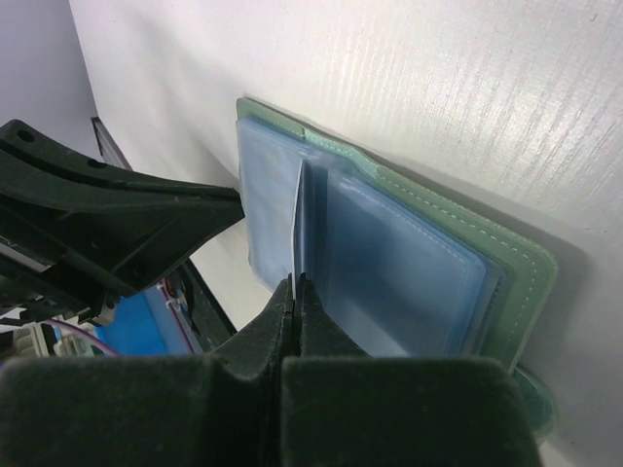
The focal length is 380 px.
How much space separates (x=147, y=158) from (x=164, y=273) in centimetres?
21.3

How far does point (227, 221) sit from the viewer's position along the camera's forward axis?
0.225 m

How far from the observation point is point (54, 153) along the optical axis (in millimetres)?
196

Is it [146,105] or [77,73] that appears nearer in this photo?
[146,105]

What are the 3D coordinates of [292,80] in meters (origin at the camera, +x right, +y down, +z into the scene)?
(-0.009, -0.062, 0.152)

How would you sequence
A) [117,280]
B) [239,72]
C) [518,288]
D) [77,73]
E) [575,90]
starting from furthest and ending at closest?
[77,73], [117,280], [239,72], [518,288], [575,90]

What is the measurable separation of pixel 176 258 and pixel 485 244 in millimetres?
181

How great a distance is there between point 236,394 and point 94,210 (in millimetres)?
179

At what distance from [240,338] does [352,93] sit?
0.282 feet

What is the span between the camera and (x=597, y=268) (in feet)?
0.274

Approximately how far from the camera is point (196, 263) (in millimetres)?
380

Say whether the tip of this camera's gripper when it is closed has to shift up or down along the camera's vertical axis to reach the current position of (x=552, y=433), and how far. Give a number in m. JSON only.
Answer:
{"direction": "down", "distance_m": 0.036}

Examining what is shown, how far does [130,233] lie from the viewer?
21.2 centimetres

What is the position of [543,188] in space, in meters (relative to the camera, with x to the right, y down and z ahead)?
(0.053, -0.011, 0.087)

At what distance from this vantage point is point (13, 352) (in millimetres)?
2153

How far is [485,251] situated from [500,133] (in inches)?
1.23

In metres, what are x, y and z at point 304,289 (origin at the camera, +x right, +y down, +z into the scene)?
(-0.003, 0.018, 0.127)

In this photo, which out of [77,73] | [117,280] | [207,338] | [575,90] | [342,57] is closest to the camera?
[575,90]

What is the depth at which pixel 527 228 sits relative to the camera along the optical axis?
94 millimetres

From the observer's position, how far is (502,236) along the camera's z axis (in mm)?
98

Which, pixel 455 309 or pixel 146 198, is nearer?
pixel 455 309

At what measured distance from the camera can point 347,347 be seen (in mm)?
82

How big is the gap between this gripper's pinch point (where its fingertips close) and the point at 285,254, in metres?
0.038

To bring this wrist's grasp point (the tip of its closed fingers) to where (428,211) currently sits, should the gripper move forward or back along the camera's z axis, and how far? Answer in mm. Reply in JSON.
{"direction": "back", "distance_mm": 34}

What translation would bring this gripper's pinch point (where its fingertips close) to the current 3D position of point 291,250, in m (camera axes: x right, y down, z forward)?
(-0.004, -0.013, 0.016)

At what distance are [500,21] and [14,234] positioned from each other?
207 millimetres

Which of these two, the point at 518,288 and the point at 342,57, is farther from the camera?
the point at 342,57
